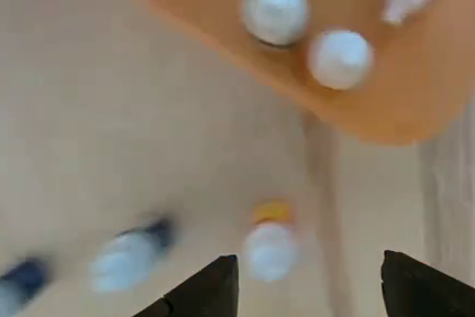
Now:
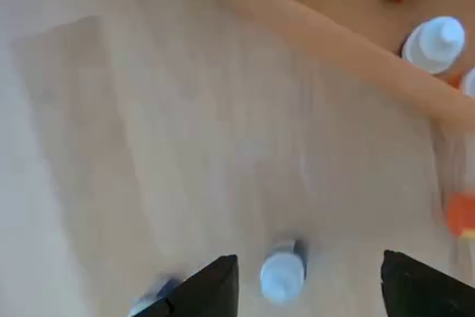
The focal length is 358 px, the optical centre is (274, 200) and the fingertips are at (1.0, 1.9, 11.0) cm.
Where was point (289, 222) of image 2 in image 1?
[153, 199]
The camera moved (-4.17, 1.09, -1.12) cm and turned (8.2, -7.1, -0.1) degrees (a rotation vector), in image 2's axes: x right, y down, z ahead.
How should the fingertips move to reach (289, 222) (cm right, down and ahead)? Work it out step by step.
In image 1: (153, 199)
Lens distortion: small
Corrected for the turn = (153, 199) rotated by (-8.2, 7.1, 0.1) degrees = (200, 250)
Parallax in x = 200 − 289 = -89 px
Pixels from centre = 200 − 274 = -74 px
Depth = (focal length × move right − pixels from centre × move ahead) ÷ parallax = (358 × (-4.17) − (-74) × (-1.12)) ÷ (-89) = (-1492.86 − 82.88) ÷ (-89) = -1575.74 ÷ (-89) = 17.7 cm
Right of the camera = (x − centre x) × depth ÷ focal length = (289 − 274) × 17.7 ÷ 358 = 0.7 cm
Down from the camera = (y − centre y) × depth ÷ focal length = (222 − 200) × 17.7 ÷ 358 = 1.1 cm
Offset = (right, down, depth) − fingertips = (0.7, 1.1, 17.7) − (1.0, 1.9, 11.0) = (-0.3, -0.8, 6.7) cm
Between the fingers? no
